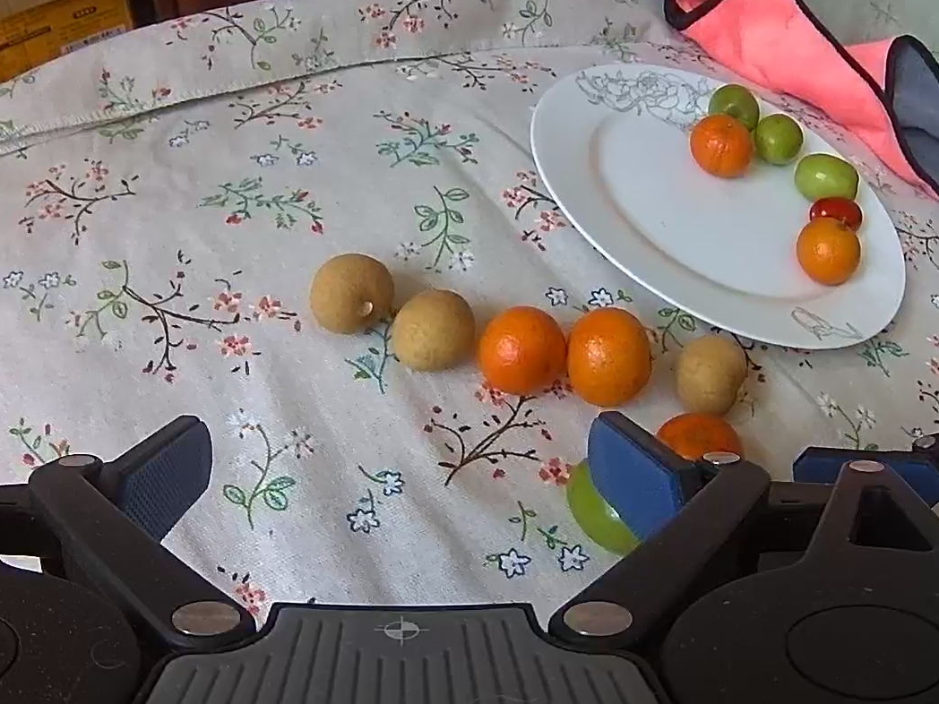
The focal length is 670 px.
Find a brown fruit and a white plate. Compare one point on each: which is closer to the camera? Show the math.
Brown fruit: at (350, 292), depth: about 22.8 cm
White plate: at (709, 244), depth: about 27.8 cm
Depths: 22.8 < 27.8
Answer: brown fruit
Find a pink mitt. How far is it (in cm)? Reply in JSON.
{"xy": [888, 90], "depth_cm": 36.3}
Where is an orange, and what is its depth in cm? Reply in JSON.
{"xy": [609, 353], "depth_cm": 20.7}
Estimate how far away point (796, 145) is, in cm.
31.4
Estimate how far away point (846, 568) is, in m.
0.060
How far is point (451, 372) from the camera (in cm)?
23.3
